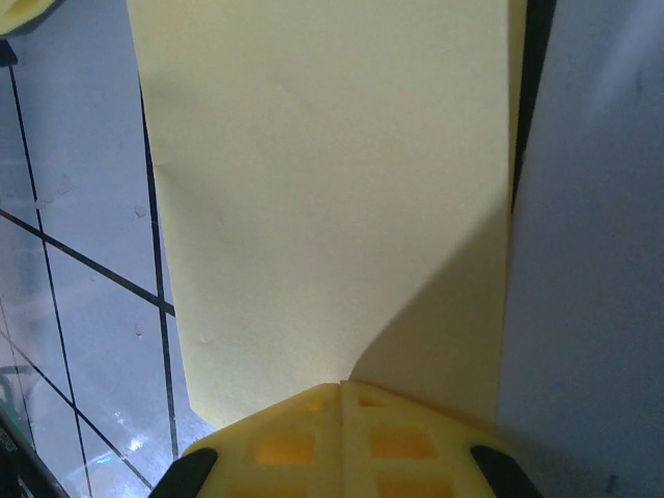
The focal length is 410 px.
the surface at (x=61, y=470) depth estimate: 28.1cm
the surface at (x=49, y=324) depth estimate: 21.8cm
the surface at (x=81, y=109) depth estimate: 13.8cm
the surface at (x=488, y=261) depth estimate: 6.6cm
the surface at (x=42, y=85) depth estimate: 15.3cm
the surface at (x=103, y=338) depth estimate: 17.6cm
